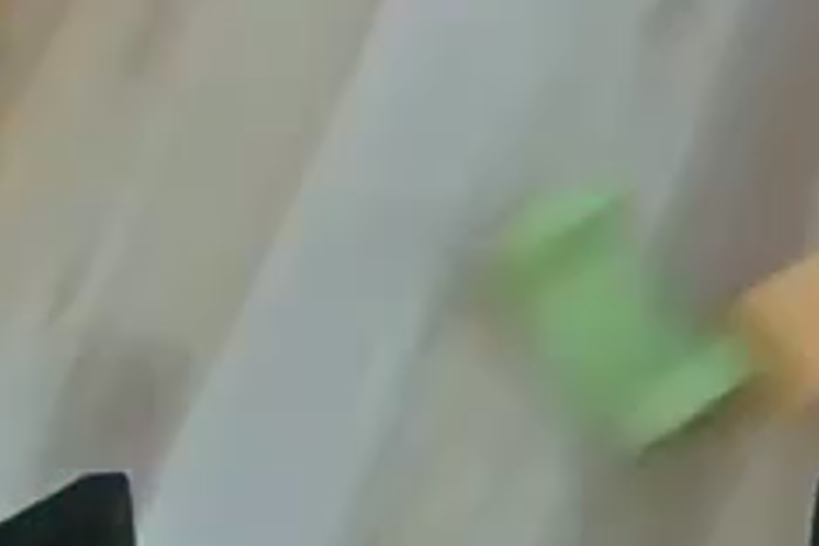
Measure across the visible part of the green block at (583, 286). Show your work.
Real size ≈ 6.0 cm
Edge pixels: (523, 214), (693, 418)
Apparent size = sqrt((693 - 523)^2 + (418 - 214)^2) = 266 px
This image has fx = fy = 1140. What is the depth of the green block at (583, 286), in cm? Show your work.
Distance from the camera = focal length * real size / apparent size = 1140 * 6.0 / 266 = 25.7 cm
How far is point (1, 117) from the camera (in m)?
0.291
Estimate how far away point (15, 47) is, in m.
0.297
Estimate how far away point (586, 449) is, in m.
0.276
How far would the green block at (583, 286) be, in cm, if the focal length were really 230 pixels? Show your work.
Distance from the camera = focal length * real size / apparent size = 230 * 6.0 / 266 = 5.2 cm
